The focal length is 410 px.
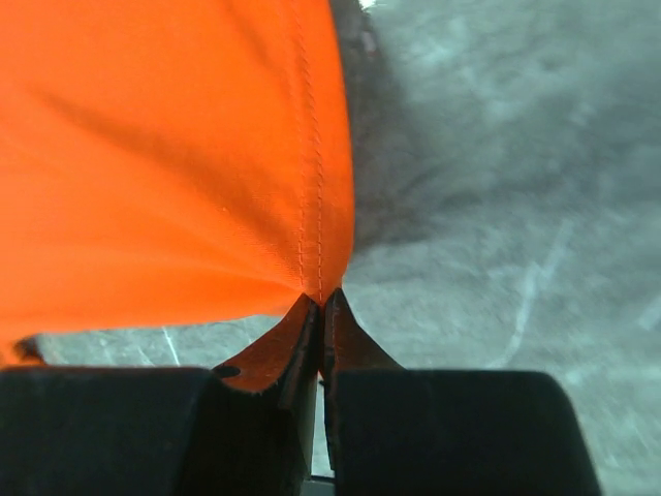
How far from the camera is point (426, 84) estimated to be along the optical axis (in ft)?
0.473

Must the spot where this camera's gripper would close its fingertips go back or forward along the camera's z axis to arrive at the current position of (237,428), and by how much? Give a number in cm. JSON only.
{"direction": "back", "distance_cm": 10.7}

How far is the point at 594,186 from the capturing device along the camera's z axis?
0.467 ft

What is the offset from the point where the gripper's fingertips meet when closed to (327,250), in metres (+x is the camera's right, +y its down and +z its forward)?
(0.001, -0.017, 0.007)

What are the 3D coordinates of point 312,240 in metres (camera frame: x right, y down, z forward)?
(-0.011, -0.002, 0.163)

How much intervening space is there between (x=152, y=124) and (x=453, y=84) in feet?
0.440

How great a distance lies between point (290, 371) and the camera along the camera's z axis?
7.6cm

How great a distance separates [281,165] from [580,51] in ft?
0.374

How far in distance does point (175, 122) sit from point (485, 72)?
13.2cm

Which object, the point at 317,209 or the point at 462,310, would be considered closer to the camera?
the point at 317,209

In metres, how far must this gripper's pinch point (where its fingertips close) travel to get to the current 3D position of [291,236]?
0.040

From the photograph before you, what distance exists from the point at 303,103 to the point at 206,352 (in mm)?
206

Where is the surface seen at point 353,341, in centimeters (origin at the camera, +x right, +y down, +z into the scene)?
(0.3, 2.2, 9.2)

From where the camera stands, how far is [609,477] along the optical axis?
216mm

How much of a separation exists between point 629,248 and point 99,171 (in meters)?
0.246

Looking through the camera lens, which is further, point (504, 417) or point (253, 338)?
point (253, 338)

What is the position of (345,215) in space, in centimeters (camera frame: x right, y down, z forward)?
(0.3, -1.3, 16.9)

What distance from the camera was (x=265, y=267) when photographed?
194 millimetres

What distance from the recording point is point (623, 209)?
14.3 centimetres

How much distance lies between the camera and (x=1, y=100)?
205mm

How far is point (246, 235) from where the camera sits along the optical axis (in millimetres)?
192

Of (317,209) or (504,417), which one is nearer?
(504,417)

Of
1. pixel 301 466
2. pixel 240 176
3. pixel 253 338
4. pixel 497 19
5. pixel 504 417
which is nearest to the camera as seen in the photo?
pixel 504 417

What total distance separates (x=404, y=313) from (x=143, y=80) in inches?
6.37

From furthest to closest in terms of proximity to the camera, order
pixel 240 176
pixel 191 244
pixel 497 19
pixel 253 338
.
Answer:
pixel 253 338 > pixel 191 244 > pixel 240 176 > pixel 497 19

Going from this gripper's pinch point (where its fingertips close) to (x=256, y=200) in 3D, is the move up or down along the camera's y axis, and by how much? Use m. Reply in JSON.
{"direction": "up", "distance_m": 0.039}

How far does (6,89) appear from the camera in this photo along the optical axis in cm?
20.0
